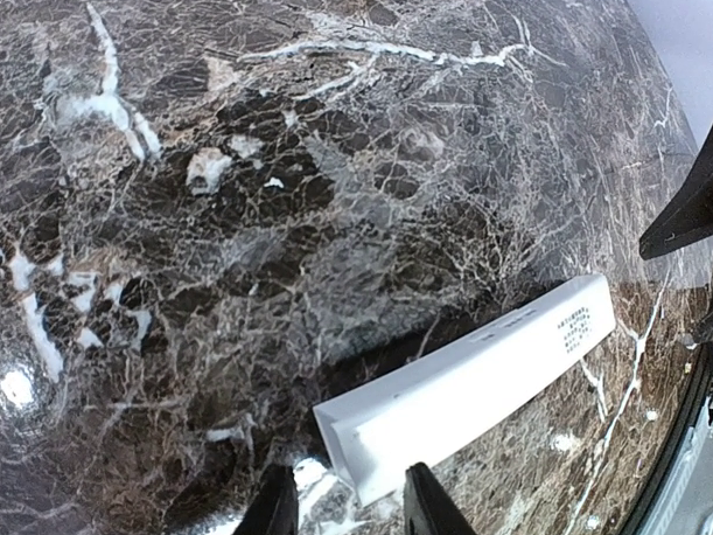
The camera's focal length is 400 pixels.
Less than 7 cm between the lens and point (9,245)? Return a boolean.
false
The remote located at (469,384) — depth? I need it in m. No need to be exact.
~0.12 m
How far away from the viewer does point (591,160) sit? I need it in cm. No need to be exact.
~23 cm
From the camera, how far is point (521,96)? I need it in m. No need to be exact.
~0.20 m
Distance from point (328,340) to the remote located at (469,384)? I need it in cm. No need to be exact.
~5 cm
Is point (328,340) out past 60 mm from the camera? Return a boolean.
true
